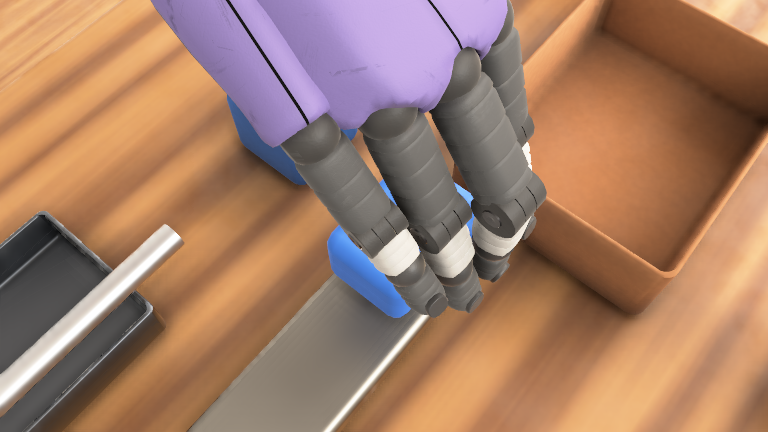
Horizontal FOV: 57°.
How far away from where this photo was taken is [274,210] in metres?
0.451

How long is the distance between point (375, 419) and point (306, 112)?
0.871 feet

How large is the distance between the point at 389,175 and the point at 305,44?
0.138ft

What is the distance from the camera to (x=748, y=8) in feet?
1.732

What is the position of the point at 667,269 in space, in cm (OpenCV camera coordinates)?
(16.5, 3.1, 41.1)

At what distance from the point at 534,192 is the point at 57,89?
41.1 cm

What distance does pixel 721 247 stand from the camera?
43.6 centimetres

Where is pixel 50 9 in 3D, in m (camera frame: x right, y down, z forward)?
(-0.714, -0.442, 1.508)

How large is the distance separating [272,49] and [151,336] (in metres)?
0.288

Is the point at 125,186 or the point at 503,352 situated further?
the point at 125,186

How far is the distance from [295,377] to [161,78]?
0.824 ft

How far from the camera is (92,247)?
43.9cm

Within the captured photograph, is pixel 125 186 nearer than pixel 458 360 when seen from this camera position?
No

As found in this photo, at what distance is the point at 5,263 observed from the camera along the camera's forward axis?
0.417 metres

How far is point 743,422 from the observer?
1.268ft

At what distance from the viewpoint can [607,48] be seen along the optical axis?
0.507 metres

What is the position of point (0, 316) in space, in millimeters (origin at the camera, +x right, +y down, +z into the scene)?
(-226, 59, 416)

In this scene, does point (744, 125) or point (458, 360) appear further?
point (744, 125)

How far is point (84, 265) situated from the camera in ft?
1.412

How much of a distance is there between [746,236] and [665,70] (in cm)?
13.2

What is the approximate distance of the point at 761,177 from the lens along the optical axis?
1.507 ft

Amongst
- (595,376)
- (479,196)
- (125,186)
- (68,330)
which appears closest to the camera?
(479,196)

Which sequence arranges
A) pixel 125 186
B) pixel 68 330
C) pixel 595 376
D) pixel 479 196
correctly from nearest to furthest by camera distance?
pixel 479 196 < pixel 68 330 < pixel 595 376 < pixel 125 186
